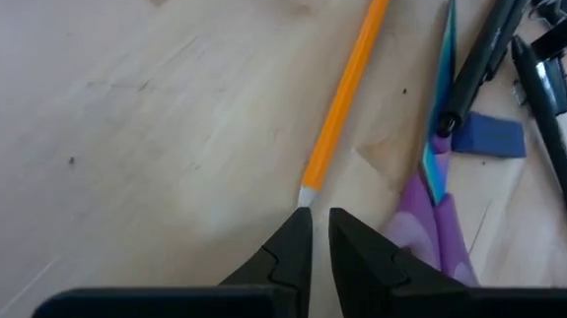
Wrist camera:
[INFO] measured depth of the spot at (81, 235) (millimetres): 88
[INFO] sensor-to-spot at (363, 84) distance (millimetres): 137
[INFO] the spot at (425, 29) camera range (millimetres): 160
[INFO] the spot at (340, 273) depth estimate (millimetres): 88
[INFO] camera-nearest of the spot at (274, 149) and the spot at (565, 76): spot at (274, 149)
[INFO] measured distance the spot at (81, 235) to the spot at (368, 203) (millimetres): 98
